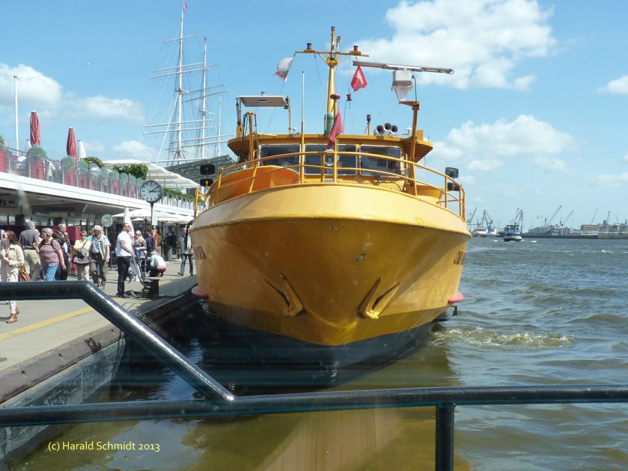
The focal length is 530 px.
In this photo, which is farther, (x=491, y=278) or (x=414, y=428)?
(x=491, y=278)

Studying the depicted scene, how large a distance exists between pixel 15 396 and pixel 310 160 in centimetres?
519

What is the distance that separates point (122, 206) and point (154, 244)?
5166mm

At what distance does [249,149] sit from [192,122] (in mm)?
72689

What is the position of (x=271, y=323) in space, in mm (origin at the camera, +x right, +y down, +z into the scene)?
(-519, 1071, 6473)

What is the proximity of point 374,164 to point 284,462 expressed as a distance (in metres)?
4.59

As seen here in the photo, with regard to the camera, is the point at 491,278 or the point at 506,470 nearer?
the point at 506,470

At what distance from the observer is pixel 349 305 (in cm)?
584

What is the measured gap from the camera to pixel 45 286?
147 cm

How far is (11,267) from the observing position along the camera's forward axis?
852 centimetres

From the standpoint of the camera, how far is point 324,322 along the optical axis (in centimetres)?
597

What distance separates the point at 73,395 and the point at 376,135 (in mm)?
5855

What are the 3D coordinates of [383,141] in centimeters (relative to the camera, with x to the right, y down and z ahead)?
(115, -155, 880)

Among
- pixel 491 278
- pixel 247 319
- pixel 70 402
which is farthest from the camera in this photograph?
pixel 491 278

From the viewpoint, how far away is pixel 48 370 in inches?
200

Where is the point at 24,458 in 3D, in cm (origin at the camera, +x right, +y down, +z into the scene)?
(-241, 186, 444)

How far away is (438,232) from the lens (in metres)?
6.30

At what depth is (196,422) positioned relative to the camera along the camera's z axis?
562 cm

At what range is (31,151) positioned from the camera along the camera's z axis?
1546cm

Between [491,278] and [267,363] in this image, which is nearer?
[267,363]

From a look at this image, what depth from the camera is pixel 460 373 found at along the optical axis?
817 cm

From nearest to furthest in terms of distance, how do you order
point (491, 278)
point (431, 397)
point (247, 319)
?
point (431, 397) → point (247, 319) → point (491, 278)

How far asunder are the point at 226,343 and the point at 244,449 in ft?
11.4
